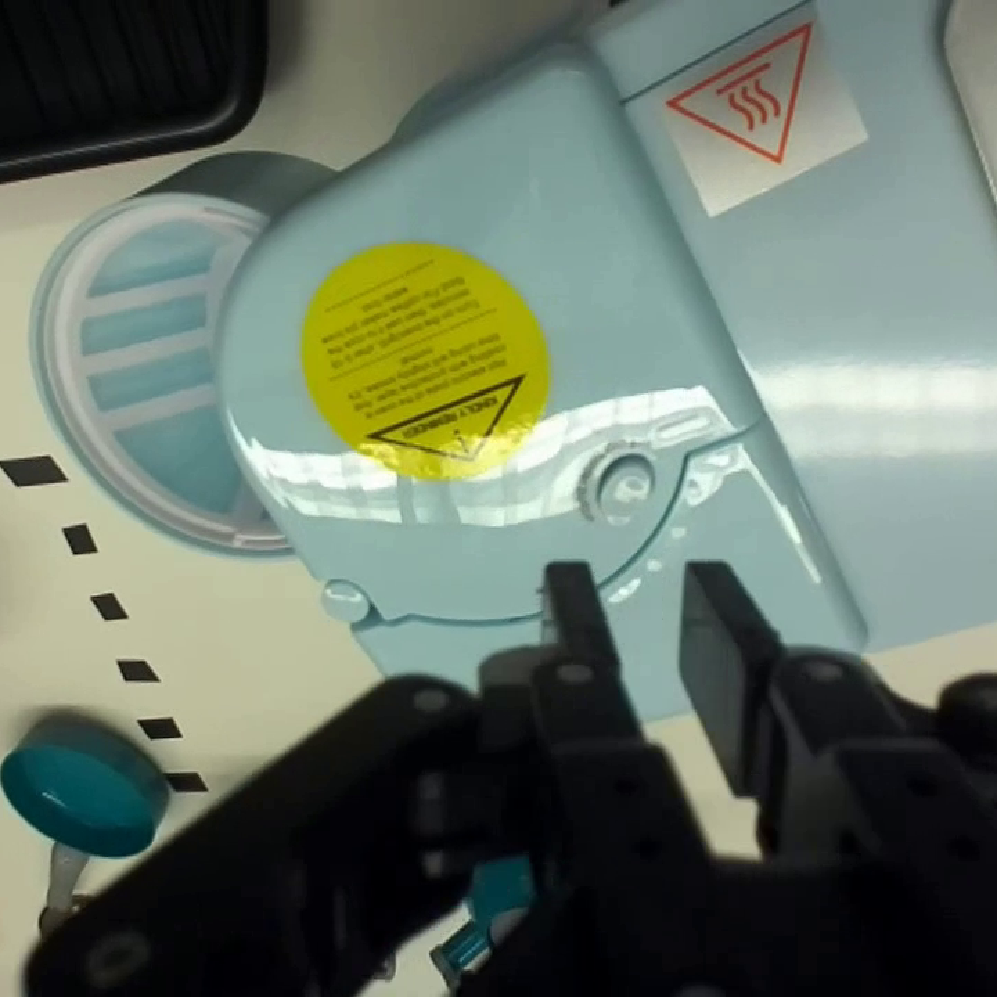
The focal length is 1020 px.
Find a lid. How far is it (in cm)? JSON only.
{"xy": [600, 326], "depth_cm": 23.8}
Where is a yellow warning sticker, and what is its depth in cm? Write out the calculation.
Position in the image: (427, 363)
Opposite edges: (333, 270), (512, 449)
Size in the image = √((512 - 333)² + (449 - 270)²) = 253 px
Actual size ≈ 6.3 cm
Depth = focal length × actual size / size in the image = 1020 × 6.3 / 253 = 25.4 cm
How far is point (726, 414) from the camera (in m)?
0.24
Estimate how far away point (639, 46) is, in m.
0.21
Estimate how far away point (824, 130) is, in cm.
21.1
